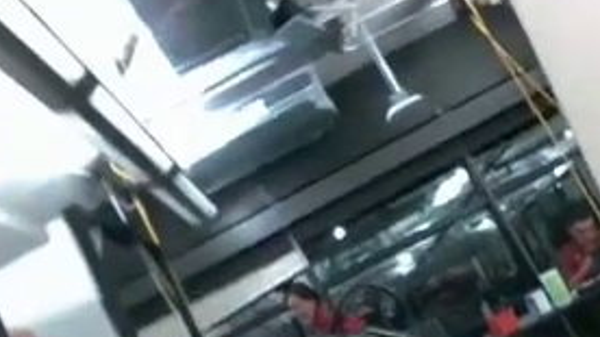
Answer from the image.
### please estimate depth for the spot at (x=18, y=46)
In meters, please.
Its depth is about 2.06 meters.

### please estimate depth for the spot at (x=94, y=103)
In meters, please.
Its depth is about 2.70 meters.

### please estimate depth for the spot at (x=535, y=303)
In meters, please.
Its depth is about 4.30 meters.

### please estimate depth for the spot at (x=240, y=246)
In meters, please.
Its depth is about 4.69 meters.

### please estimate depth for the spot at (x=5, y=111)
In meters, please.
Its depth is about 3.18 meters.

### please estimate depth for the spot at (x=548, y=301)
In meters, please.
Its depth is about 4.28 meters.

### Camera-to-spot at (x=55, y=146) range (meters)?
It's 3.55 meters away.

